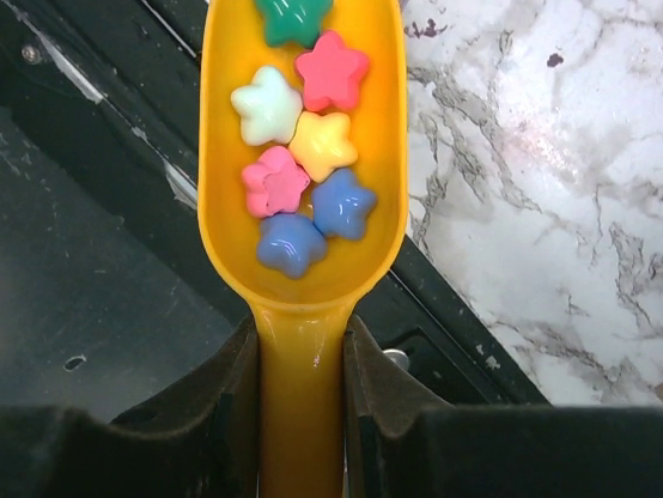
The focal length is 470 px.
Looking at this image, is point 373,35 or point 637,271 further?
point 637,271

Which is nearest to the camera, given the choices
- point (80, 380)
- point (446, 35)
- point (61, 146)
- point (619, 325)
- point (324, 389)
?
point (324, 389)

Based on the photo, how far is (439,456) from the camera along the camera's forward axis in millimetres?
36

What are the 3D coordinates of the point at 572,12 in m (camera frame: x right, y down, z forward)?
(0.143, -0.141, 0.282)

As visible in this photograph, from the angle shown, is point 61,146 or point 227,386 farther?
point 61,146

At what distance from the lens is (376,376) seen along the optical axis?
9.4cm

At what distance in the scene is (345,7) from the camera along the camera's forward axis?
14.7 cm

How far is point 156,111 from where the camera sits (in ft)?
1.041

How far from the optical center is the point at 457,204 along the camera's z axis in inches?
12.97

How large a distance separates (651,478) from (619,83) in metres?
0.330

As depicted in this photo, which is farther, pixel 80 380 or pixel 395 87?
pixel 80 380

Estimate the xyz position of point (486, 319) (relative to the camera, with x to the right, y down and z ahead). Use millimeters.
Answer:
(120, 54, 362)

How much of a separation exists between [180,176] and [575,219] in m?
0.279

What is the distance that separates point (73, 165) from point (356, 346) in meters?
0.299

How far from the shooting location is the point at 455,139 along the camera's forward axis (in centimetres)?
31.3

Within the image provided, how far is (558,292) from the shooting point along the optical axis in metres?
0.350

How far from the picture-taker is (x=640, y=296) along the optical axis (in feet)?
1.140

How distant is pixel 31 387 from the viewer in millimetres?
409

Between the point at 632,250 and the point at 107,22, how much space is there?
389mm

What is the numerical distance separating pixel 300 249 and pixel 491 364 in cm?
29.7

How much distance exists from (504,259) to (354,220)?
241 mm

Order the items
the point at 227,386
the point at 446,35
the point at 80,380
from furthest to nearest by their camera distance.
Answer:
the point at 80,380 > the point at 446,35 > the point at 227,386

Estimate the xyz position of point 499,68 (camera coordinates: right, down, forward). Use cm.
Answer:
(10.5, -11.2, 29.6)
